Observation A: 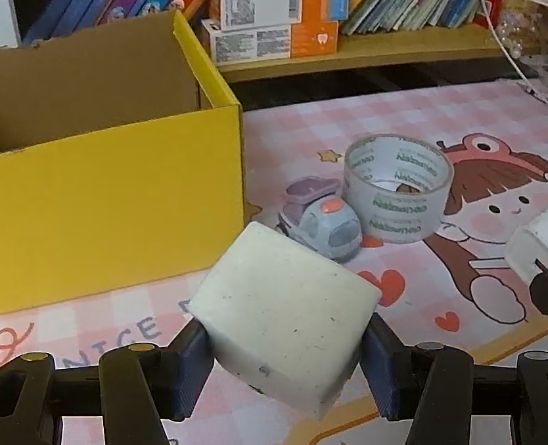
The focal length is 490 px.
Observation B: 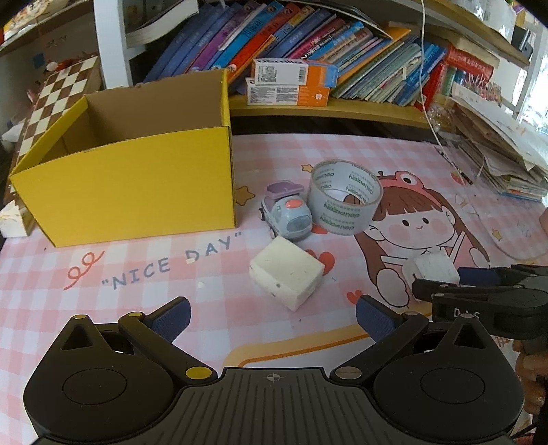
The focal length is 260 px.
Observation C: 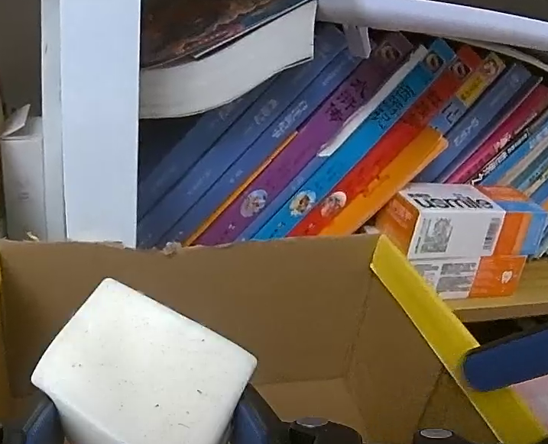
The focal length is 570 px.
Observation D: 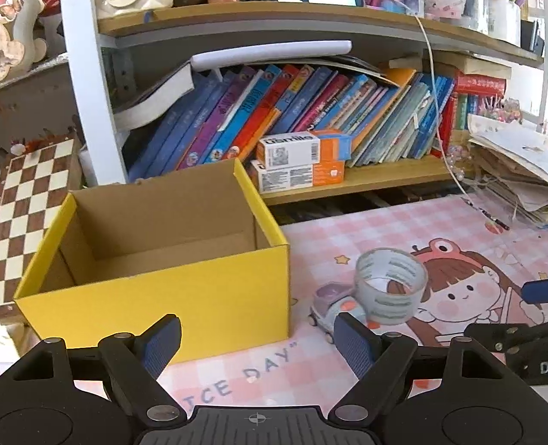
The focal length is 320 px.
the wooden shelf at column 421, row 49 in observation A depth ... 56.0 centimeters
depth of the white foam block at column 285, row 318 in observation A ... 13.8 centimeters
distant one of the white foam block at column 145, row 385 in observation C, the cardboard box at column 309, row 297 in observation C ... the cardboard box
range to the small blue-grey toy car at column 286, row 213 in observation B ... 23.9 centimeters
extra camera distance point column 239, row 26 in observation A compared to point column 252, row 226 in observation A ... 31.8 centimeters
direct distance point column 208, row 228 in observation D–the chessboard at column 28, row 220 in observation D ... 26.3 centimeters
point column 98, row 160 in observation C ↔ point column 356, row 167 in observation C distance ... 21.9 centimeters
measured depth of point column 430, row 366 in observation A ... 10.3 centimeters
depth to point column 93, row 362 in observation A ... 27.0 centimeters
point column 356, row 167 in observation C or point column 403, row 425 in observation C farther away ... point column 356, row 167 in observation C
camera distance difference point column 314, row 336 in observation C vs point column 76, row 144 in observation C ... 9.7 centimeters
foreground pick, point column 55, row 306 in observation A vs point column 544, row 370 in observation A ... point column 544, row 370 in observation A
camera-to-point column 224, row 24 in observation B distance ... 32.0 centimeters
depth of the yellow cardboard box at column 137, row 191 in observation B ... 20.5 centimeters
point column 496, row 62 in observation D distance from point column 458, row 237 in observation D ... 48.9 centimeters
